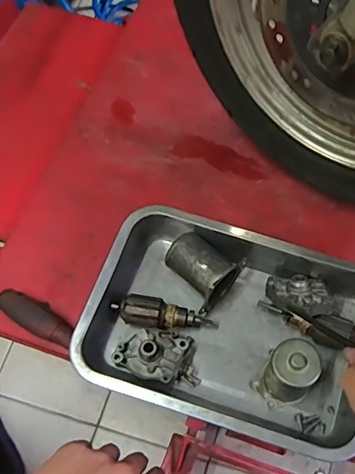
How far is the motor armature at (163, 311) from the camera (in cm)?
52.9
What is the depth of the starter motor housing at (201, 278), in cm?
54.1
